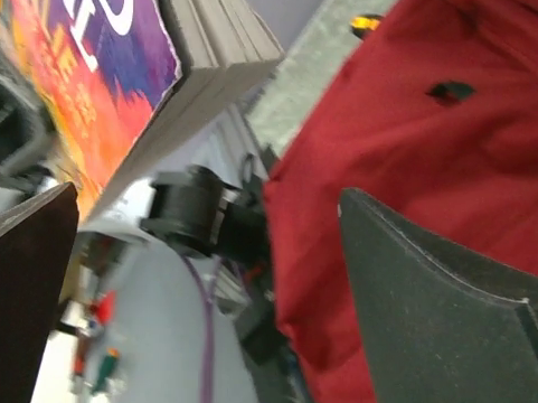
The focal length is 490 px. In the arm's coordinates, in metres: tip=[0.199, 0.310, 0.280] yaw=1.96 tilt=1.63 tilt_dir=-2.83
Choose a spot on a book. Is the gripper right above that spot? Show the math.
Book: pixel (78, 16)
Going straight down, the gripper lands at: (206, 196)
Error right in the picture ≈ 0.016 m, ignoring height (the point only appears left of the landing spot because of the viewpoint)
Error up in the picture ≈ 0.027 m
Picture right, in the arm's axes = (cos(yaw), sin(yaw)) = (cos(1.96), sin(1.96)) = (-0.379, 0.925)
Picture up, in the arm's axes = (-sin(yaw), cos(yaw)) = (-0.925, -0.379)
Move = error right * picture right + error up * picture up = 0.016 * (-0.379, 0.925) + 0.027 * (-0.925, -0.379) = (-0.031, 0.005) m
Goal = tip + move = (0.199, 0.310) + (-0.031, 0.005) = (0.168, 0.315) m
Distance to move = sqrt((-0.031)^2 + 0.005^2) = 0.031 m
Lined up (within 0.02 m)? 0.031 >= 0.02, so no
